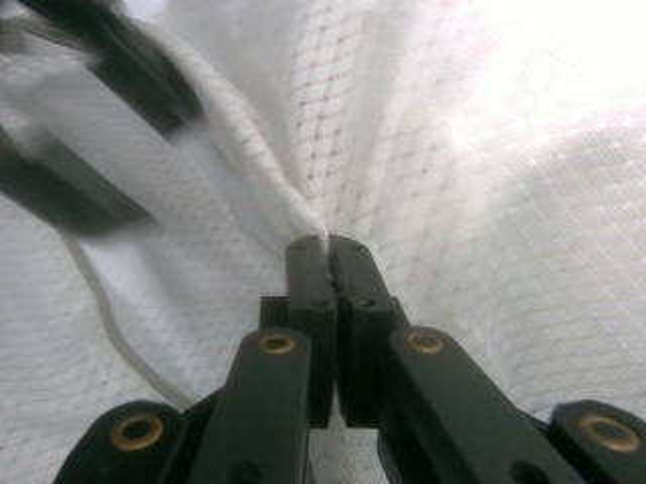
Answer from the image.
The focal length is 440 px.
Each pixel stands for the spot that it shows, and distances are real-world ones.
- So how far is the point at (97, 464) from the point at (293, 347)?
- 3.2 cm.
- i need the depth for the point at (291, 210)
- 13.5 cm.
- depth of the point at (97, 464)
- 4.9 cm.
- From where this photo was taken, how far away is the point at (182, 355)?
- 18.2 cm.
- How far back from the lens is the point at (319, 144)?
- 15.9 cm.
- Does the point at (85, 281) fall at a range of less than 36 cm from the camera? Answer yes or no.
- Yes.
